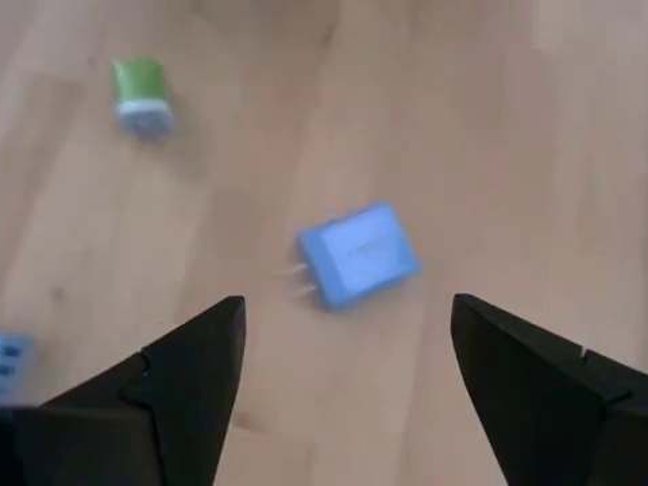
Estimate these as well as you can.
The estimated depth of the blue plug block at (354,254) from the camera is 235 mm.
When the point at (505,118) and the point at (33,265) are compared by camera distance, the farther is the point at (505,118).
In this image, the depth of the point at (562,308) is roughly 275 mm.
